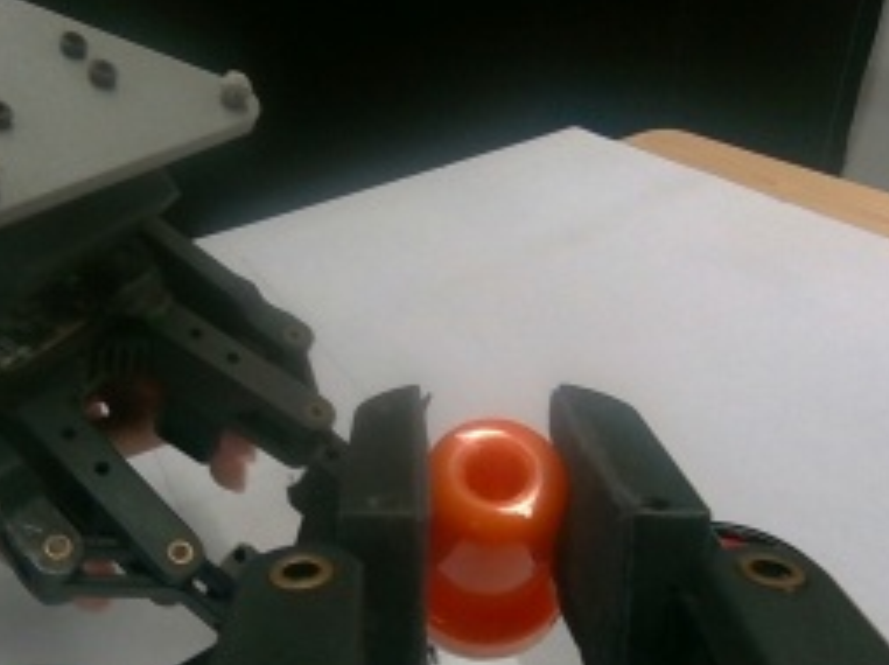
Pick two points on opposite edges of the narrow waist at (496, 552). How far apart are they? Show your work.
True size ≈ 2.9 cm
Opposite edges: (493, 657), (500, 422)
Size in pixels = √((500 - 493)² + (657 - 422)²) = 235 px
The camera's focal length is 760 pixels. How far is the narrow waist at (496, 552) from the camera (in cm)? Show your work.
Depth = focal length × true size / size in pixels = 760 × 2.9 / 235 = 9.4 cm
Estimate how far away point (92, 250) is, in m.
0.15
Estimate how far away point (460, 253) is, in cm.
44.6
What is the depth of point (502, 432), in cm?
9.6
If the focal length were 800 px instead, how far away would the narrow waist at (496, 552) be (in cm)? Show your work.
Depth = focal length × true size / size in pixels = 800 × 2.9 / 235 = 9.9 cm
